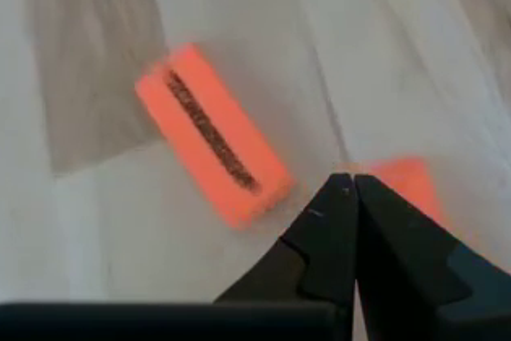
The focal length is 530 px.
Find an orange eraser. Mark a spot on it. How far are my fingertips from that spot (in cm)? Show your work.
Where the fingertips would meet: at (356, 197), depth: about 10.9 cm
Orange eraser: at (218, 143), depth: about 14.2 cm
Forward = object depth - fingertip depth = 14.2 - 10.9 = 3.3 cm
Right of the fingertips: about -3.4 cm
Down from the fingertips: about -0.9 cm
Straight-line distance = sqrt(forward^2 + right^2 + down^2) = sqrt(3.3^2 + (-3.4)^2 + (-0.9)^2) = 4.8 cm
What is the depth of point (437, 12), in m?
0.15
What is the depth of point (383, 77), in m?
0.15
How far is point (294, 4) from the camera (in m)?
0.16
